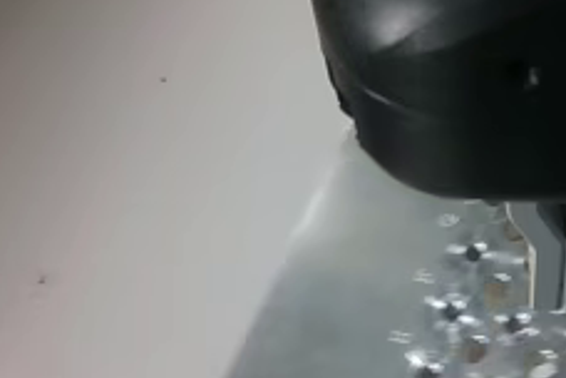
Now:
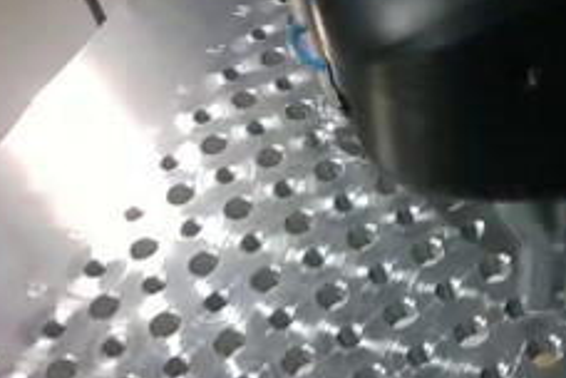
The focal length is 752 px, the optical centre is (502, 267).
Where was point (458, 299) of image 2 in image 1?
out of view
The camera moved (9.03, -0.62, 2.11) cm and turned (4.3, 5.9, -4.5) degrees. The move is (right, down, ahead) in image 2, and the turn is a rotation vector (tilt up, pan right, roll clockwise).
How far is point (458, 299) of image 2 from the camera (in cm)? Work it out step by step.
Match in image 1: out of view, so can't triangulate
Depth ≈ 20.0 cm
